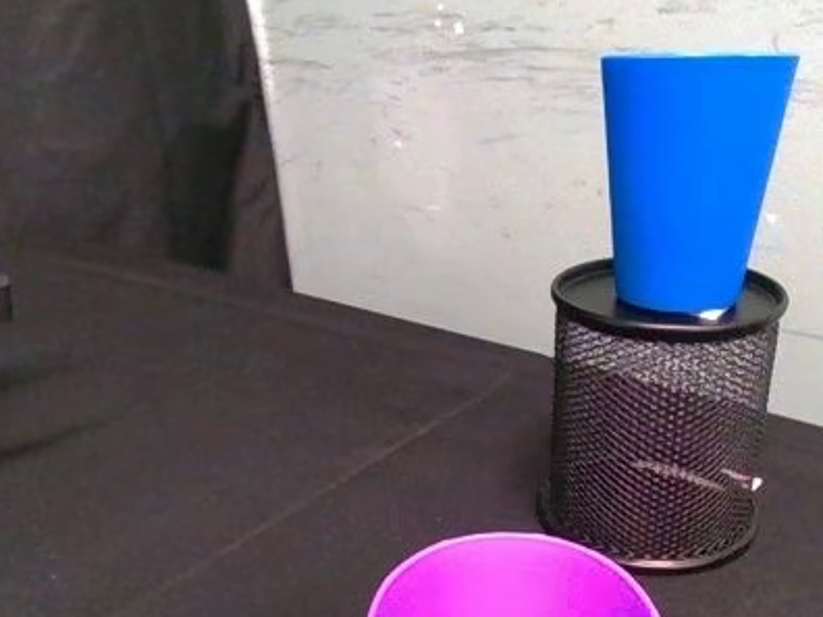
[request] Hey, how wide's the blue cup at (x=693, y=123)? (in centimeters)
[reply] around 5.0 centimeters
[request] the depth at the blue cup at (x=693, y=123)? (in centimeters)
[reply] around 24.9 centimeters
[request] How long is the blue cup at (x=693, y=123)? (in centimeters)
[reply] around 8.3 centimeters
